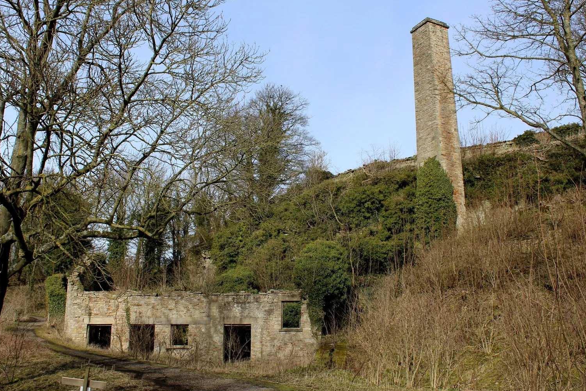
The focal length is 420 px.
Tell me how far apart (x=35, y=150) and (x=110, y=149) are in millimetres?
1167

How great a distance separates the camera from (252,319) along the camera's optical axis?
14505 mm

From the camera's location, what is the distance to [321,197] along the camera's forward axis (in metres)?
18.8

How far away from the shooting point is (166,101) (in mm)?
6848

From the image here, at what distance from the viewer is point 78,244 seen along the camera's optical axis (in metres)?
6.59

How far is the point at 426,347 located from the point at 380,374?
1.04m

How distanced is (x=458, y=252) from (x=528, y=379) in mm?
5195

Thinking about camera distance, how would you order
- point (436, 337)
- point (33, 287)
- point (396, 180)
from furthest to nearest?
point (33, 287), point (396, 180), point (436, 337)

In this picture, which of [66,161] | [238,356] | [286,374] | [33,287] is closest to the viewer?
[66,161]

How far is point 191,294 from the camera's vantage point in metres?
15.4

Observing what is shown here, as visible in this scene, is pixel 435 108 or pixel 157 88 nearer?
pixel 157 88

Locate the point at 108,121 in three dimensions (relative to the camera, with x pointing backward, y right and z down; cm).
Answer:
(-620, -274, -110)

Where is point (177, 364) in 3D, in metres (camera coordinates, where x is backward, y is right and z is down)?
(-12.25, -3.39, 4.93)

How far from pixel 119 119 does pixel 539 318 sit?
6.18m

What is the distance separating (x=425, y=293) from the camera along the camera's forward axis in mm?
9101

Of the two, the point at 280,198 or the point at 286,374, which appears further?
the point at 280,198

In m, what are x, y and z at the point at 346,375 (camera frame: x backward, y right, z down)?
(-8.52, 1.10, 3.65)

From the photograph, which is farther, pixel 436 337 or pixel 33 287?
pixel 33 287

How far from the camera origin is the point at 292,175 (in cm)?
2220

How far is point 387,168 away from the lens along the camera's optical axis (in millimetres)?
18307

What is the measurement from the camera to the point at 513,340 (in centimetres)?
529

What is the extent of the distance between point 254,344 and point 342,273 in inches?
151

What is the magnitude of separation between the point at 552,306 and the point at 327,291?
925 centimetres
